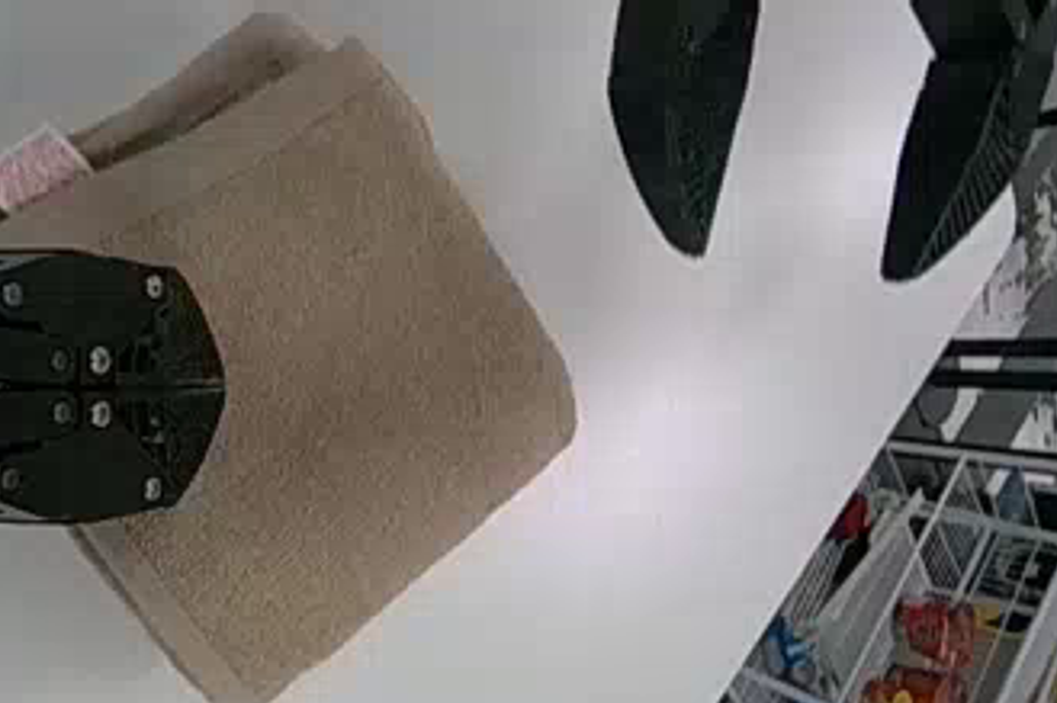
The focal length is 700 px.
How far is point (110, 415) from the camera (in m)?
0.158
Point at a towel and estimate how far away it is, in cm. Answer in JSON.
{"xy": [393, 351], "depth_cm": 23.7}
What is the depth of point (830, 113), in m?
0.470
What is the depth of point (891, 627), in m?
1.426
